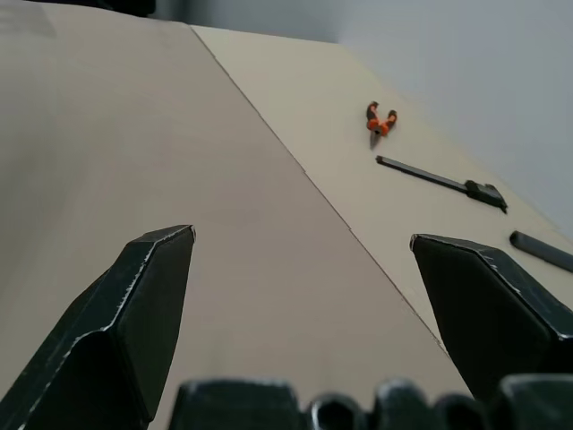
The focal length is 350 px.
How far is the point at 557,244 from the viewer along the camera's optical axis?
45.9 centimetres

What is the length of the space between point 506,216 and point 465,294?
47.7 centimetres

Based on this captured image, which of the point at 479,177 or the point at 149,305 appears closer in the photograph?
the point at 149,305

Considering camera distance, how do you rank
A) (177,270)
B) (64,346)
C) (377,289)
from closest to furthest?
1. (64,346)
2. (177,270)
3. (377,289)

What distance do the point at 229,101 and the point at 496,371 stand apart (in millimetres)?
465

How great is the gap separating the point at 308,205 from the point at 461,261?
0.936ft

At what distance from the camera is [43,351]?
54 millimetres

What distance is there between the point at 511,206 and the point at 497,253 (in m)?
0.506

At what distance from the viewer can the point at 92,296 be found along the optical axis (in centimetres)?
6.2

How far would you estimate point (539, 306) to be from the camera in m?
0.061

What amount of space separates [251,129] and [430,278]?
377 millimetres

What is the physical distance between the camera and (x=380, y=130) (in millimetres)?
521

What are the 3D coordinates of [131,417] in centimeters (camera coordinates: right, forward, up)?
(-2.8, 6.5, -3.8)

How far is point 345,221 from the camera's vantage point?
0.358 m

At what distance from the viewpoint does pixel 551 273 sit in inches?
15.98

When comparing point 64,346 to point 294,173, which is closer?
point 64,346

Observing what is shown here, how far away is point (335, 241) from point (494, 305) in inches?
10.56

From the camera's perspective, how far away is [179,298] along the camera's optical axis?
8.8 cm

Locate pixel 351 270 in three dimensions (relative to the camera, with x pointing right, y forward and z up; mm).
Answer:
(61, 314, -51)

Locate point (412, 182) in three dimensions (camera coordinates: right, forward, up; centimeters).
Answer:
(16.9, 46.1, 4.0)

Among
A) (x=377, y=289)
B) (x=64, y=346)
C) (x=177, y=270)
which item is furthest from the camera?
(x=377, y=289)

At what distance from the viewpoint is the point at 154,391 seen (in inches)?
2.73

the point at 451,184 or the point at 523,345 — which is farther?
the point at 451,184
